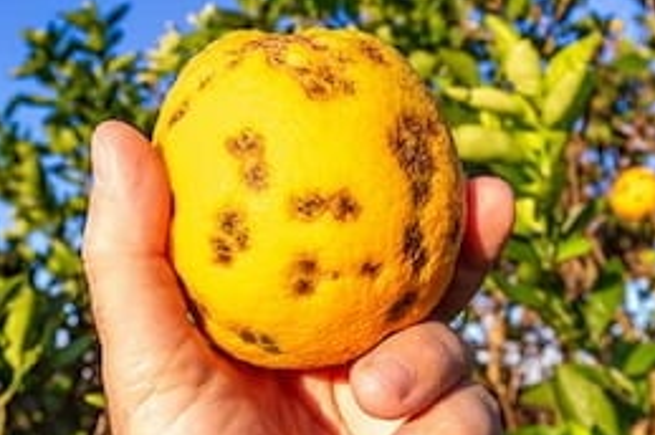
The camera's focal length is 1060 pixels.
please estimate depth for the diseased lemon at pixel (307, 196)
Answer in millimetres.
224 mm
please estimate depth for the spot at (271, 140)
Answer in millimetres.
225 mm
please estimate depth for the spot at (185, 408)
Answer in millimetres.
262 mm
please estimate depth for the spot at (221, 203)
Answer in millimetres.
229 mm
